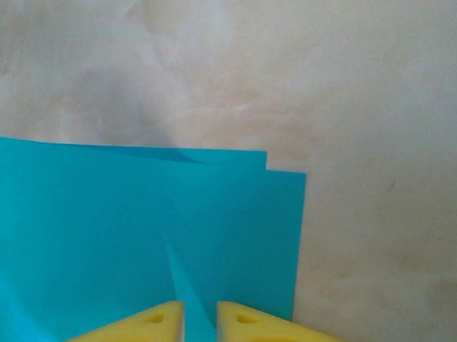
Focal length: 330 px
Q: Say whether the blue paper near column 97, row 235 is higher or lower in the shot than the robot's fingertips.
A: The blue paper near column 97, row 235 is higher in the shot.
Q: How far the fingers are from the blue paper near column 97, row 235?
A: Close to 1.7 inches.
